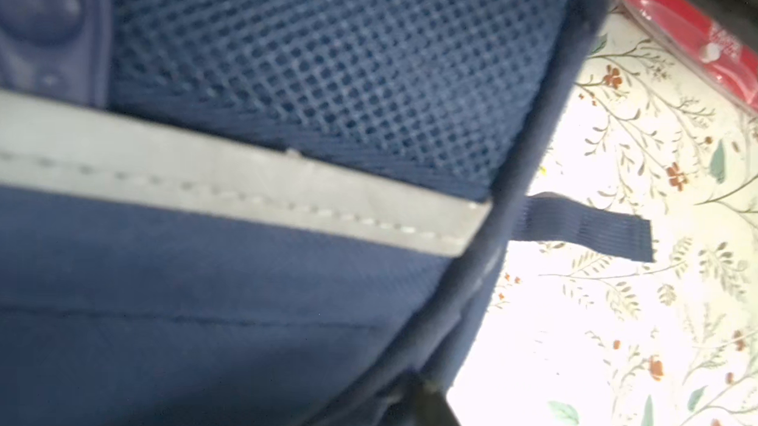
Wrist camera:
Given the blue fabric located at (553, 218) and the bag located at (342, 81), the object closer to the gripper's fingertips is the bag.
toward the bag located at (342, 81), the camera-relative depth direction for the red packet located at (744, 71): closer
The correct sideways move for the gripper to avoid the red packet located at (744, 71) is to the left.
